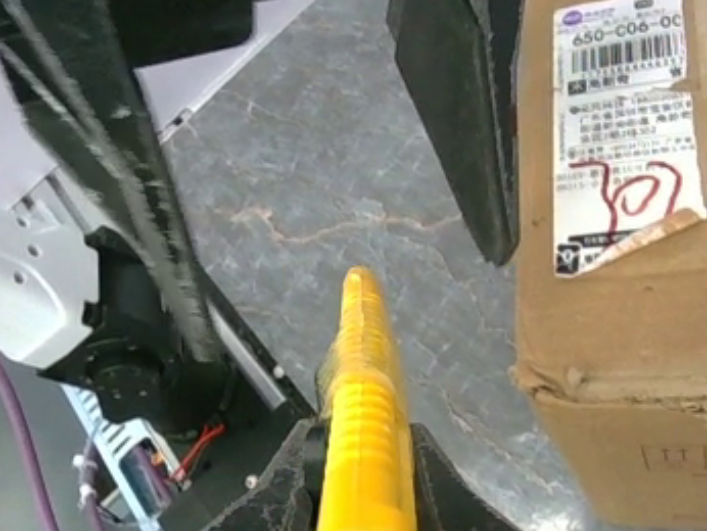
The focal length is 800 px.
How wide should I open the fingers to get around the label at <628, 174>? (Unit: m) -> About 0.050 meters
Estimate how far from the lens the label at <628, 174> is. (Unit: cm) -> About 28.8 centimeters
